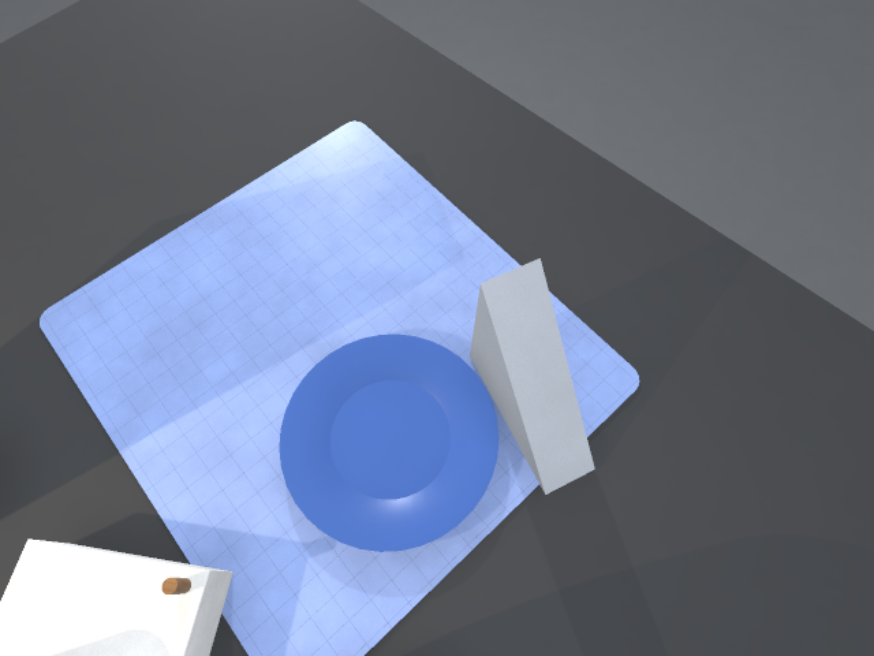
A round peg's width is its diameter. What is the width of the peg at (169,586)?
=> 9 mm
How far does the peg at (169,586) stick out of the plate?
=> 20 mm
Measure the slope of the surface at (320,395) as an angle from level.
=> 14 degrees
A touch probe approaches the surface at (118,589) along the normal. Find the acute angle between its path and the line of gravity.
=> 0 degrees
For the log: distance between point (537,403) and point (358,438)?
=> 138 mm
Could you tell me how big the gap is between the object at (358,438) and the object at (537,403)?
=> 4 mm
